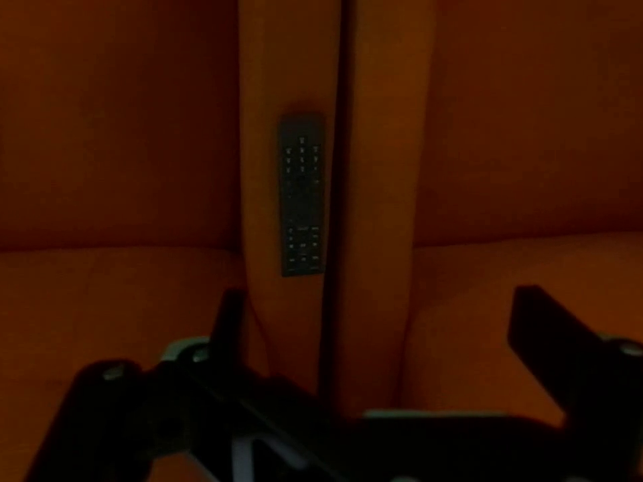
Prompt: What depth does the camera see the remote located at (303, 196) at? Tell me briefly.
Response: The distance from the camera to the remote located at (303, 196) is 50.2 centimeters.

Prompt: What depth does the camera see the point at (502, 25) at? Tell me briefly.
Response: The distance from the camera to the point at (502, 25) is 70.0 centimeters.

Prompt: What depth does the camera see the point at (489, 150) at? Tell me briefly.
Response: The distance from the camera to the point at (489, 150) is 75.3 centimeters.

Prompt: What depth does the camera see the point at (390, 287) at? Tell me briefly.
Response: The distance from the camera to the point at (390, 287) is 56.5 centimeters.

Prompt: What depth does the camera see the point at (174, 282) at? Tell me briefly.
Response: The distance from the camera to the point at (174, 282) is 59.3 centimeters.

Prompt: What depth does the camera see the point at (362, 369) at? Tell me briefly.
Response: The distance from the camera to the point at (362, 369) is 60.0 centimeters.

